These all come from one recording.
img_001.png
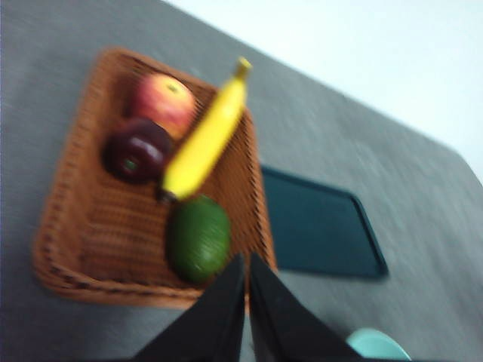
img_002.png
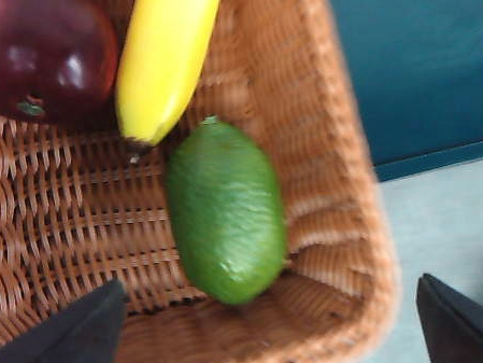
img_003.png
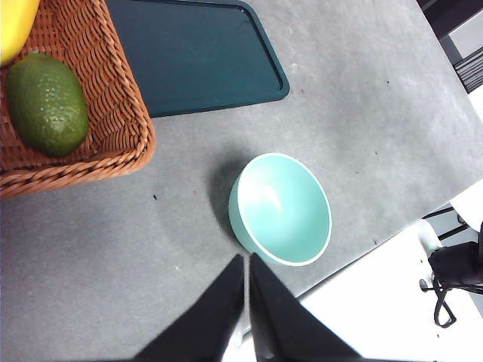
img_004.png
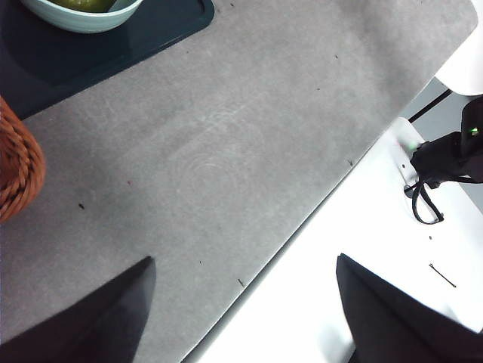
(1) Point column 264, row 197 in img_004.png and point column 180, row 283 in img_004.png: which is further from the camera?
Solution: point column 264, row 197 in img_004.png
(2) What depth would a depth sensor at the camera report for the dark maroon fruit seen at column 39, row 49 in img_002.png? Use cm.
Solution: 20 cm or so.
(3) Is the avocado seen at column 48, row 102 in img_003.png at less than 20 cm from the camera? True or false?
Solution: false
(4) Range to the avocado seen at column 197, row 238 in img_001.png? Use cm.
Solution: That's 30 cm.
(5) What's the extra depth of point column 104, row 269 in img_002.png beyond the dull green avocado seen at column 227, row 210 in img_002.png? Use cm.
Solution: Depth difference is 4 cm.
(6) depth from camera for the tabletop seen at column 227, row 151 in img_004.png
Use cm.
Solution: Estimated at 37 cm.
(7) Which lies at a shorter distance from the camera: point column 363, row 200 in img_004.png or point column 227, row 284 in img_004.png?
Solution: That would be point column 227, row 284 in img_004.png.
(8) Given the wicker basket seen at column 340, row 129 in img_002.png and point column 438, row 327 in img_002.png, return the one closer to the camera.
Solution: Looks like point column 438, row 327 in img_002.png.
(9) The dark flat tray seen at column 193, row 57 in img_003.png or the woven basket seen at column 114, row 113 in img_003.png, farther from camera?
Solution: That's the dark flat tray.
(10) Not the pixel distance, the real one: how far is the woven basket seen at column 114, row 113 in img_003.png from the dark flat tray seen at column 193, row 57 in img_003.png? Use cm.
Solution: I get 17 cm.
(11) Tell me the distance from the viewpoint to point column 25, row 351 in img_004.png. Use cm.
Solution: 7 cm or so.
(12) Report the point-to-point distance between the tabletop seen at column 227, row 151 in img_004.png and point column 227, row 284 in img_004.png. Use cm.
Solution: They're about 14 cm apart.
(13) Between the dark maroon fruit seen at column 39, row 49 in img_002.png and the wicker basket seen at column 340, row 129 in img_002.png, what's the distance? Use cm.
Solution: It comes to 13 cm.
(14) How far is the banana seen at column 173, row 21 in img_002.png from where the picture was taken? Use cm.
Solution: Around 23 cm.
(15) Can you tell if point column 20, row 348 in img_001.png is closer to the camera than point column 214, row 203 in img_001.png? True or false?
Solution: true
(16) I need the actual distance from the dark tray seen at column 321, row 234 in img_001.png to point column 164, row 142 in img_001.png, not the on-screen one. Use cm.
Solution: Close to 27 cm.
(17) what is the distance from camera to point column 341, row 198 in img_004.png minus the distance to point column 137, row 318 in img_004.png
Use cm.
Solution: Depth difference is 32 cm.
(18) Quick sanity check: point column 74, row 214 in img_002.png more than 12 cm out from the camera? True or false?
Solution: true
